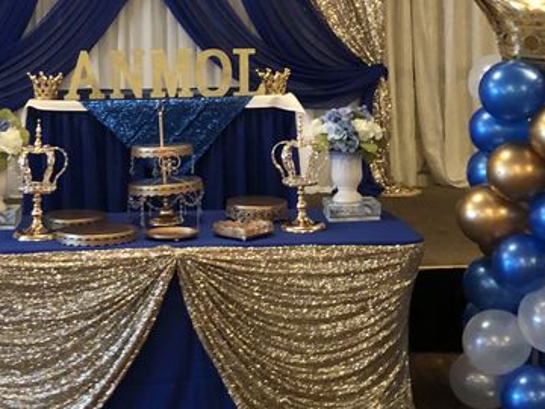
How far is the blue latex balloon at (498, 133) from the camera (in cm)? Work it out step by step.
Endpoints: (468, 131), (528, 131)
Physical span ~ 21.8 cm
Apparent span = 528 - 468 = 60 px
Focal length ~ 1140 px
Depth = focal length * physical span / apparent span = 1140 * 21.8 / 60 = 414.2 cm
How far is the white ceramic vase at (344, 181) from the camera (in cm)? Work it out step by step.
Endpoints: (345, 153), (345, 204)
Physical span ~ 19.9 cm
Apparent span = 204 - 153 = 51 px
Depth = focal length * physical span / apparent span = 1140 * 19.9 / 51 = 444.8 cm
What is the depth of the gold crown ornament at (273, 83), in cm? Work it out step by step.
Endpoints: (257, 73), (291, 73)
Physical span ~ 18.1 cm
Apparent span = 291 - 257 = 34 px
Depth = focal length * physical span / apparent span = 1140 * 18.1 / 34 = 606.9 cm
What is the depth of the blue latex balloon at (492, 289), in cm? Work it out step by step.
Endpoints: (467, 266), (515, 312)
Physical span ~ 24.8 cm
Apparent span = sqrt((515 - 467)**2 + (312 - 266)**2) = 66 px
Depth = focal length * physical span / apparent span = 1140 * 24.8 / 66 = 428.4 cm
